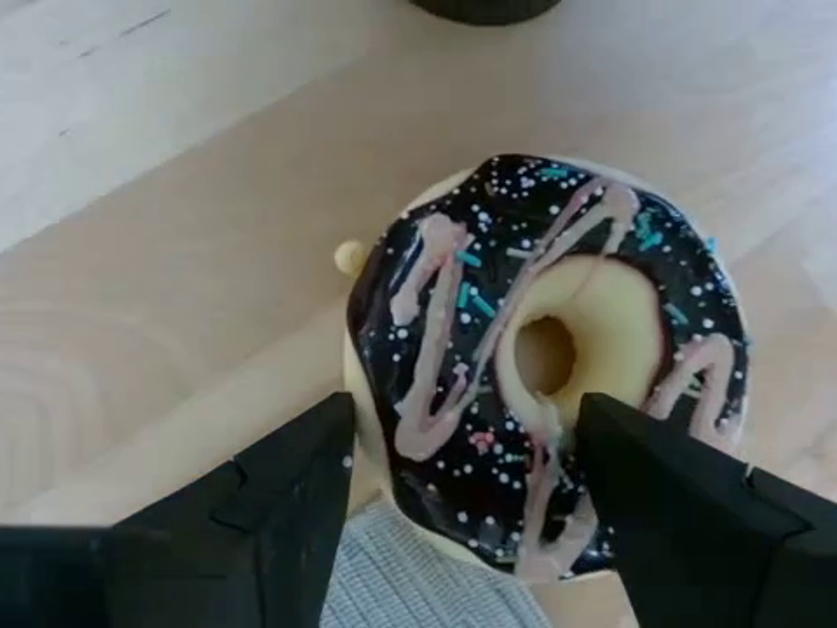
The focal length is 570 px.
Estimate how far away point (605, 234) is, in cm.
10.2
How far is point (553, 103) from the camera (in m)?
0.137
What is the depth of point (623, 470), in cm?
8.4
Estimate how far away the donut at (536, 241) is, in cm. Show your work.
True span ≈ 7.5 cm
Edge pixels: (394, 499), (683, 215)
Span in pixels = √((683 - 394)² + (499 - 215)²) = 405 px
Depth = focal length × true span / span in pixels = 570 × 7.5 / 405 = 10.6 cm
